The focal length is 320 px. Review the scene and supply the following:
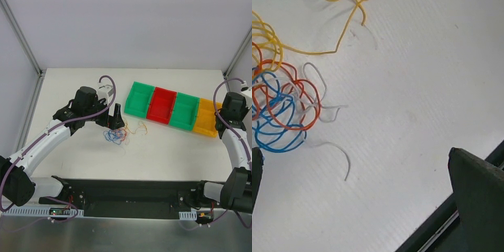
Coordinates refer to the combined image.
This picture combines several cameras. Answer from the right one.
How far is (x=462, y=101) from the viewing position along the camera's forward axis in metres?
0.42

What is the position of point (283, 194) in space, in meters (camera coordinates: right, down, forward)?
(-0.096, 0.070, 0.320)

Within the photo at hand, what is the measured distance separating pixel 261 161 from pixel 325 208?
8.08 inches

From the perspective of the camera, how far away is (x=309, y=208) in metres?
0.33

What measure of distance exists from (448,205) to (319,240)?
171mm

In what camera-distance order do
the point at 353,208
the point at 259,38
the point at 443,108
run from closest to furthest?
the point at 259,38 < the point at 353,208 < the point at 443,108

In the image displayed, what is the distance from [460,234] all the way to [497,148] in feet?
0.42

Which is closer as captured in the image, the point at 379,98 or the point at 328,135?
the point at 328,135

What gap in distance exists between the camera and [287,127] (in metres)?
0.28

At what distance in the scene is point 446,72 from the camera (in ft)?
1.32

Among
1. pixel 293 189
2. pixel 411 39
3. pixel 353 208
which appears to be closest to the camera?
pixel 293 189

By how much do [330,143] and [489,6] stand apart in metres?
0.28

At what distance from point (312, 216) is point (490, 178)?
0.26m

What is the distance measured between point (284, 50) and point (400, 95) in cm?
14.1

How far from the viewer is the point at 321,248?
1.119ft

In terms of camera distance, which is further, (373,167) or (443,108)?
(443,108)

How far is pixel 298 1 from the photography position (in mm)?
319

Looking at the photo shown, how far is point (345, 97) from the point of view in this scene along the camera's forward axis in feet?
1.13

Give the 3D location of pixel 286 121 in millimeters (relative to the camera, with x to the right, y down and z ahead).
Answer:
(-93, -5, 318)

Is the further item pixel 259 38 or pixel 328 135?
pixel 328 135

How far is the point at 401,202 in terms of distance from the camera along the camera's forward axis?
1.254 ft

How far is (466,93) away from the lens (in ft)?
1.38

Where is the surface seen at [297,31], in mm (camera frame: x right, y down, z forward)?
(-82, -97, 319)
